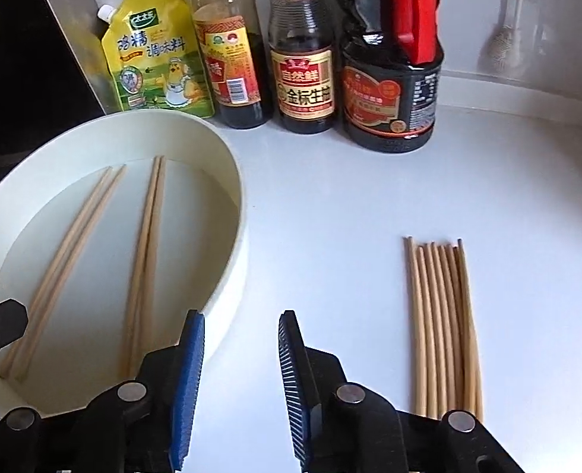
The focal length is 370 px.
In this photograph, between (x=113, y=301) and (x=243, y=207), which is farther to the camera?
(x=113, y=301)

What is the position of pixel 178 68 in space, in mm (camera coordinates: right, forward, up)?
(-126, 381, 198)

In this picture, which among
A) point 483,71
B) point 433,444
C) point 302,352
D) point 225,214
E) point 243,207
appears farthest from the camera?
point 483,71

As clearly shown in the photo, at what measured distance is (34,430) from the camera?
0.179 feet

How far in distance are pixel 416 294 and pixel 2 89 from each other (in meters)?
0.534

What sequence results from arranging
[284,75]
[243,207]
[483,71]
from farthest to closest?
[483,71] > [284,75] > [243,207]

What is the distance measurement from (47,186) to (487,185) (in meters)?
0.459

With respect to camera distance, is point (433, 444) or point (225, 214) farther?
point (225, 214)

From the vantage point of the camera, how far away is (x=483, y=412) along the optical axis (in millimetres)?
209

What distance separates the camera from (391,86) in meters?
0.295

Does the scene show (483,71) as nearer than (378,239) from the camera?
No

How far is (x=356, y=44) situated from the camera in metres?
0.289

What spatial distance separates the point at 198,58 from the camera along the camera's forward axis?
37.7 centimetres

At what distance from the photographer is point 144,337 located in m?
0.238

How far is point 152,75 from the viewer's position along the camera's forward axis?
38.9cm

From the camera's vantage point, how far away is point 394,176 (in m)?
0.341

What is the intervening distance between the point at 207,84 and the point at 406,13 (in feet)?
0.807

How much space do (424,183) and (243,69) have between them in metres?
0.209

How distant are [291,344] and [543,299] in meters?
0.264

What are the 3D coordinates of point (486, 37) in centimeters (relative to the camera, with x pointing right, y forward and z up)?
(23.3, 33.1, 22.4)

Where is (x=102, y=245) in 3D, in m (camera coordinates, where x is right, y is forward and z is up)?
(-0.166, 0.293, -0.008)

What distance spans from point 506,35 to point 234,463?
476 millimetres

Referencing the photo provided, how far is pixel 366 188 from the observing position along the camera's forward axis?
0.336 m
